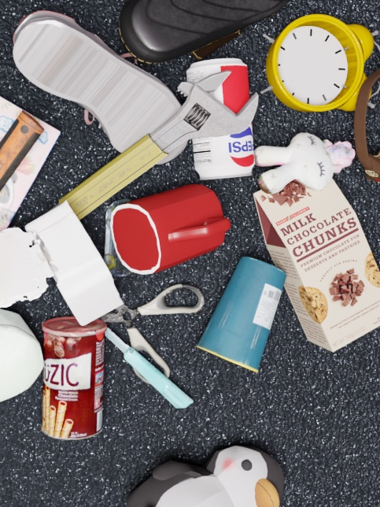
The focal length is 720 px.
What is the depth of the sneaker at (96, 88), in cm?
79.5
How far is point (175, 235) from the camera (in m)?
0.750
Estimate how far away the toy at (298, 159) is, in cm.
84.5
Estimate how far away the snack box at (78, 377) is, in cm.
80.5
